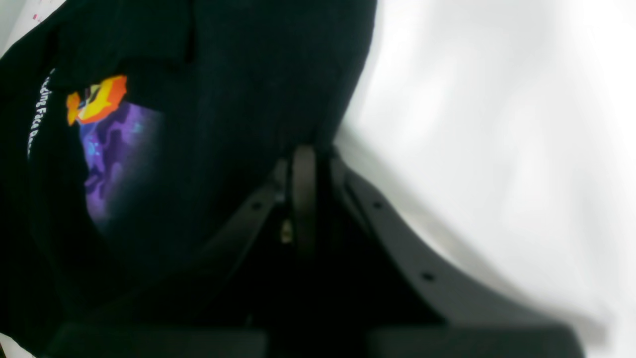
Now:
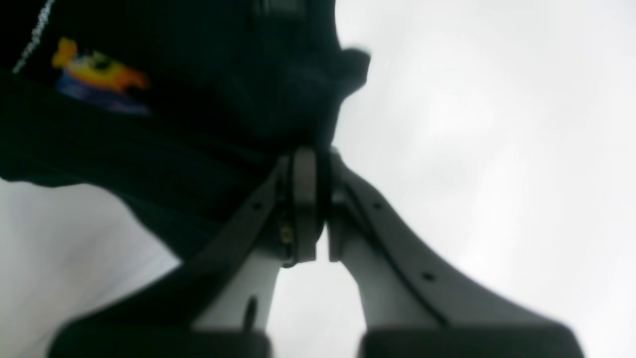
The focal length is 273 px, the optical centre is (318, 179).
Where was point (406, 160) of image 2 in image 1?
out of view
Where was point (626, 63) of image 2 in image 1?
out of view
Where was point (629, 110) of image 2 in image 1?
out of view
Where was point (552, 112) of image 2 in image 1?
out of view
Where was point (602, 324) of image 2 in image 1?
out of view
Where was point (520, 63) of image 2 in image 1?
out of view
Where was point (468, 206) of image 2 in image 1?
out of view
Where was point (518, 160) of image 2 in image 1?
out of view
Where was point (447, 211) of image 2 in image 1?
out of view
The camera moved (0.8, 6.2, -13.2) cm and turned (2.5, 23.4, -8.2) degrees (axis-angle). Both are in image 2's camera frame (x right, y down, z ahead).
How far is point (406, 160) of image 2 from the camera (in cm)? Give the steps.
Match in image 1: out of view, so can't triangulate
Depth by eye ≈ 24.6 cm
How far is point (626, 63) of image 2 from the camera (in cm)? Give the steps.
Match in image 1: out of view, so can't triangulate
Depth by eye ≈ 27.3 cm
